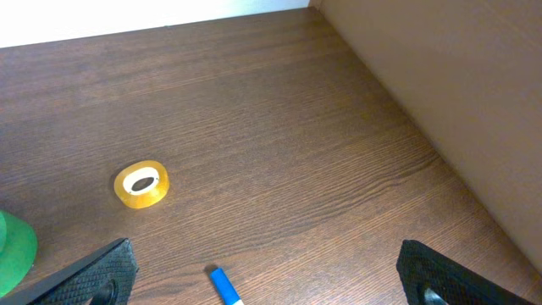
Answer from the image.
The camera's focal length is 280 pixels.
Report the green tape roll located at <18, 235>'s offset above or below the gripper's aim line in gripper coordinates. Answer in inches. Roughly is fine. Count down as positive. 4
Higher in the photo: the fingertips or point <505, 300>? the fingertips
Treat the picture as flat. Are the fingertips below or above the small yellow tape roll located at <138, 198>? below
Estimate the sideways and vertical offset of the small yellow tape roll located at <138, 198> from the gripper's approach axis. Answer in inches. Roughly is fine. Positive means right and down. -6, 4
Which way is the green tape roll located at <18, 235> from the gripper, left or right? left
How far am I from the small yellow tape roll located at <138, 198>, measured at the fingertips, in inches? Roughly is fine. 10
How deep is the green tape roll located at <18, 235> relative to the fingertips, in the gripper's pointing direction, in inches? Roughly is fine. 5
